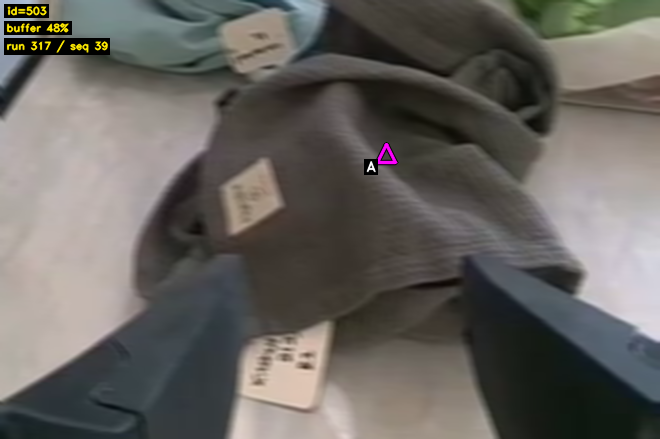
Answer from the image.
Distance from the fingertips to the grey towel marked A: 171 mm.
